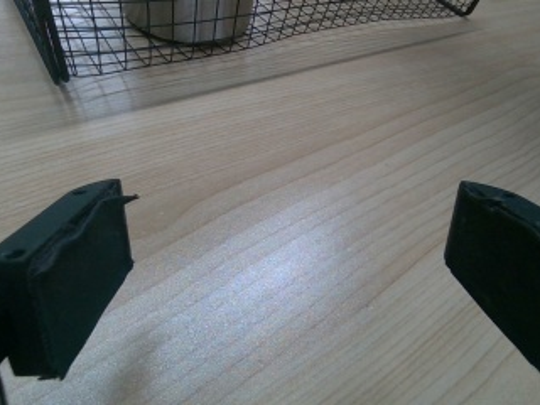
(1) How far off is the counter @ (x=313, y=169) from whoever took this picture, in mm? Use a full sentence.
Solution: The estimated depth of the counter @ (x=313, y=169) from the camera is 187 millimeters.
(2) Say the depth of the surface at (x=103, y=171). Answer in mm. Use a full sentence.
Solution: The surface at (x=103, y=171) appears at a camera distance of 163 millimeters.
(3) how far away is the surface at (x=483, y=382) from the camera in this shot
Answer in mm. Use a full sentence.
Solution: The camera sees the surface at (x=483, y=382) at a depth of 136 millimeters.
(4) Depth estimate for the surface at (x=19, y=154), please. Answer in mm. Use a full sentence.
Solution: From the lens, the surface at (x=19, y=154) is about 160 millimeters away.
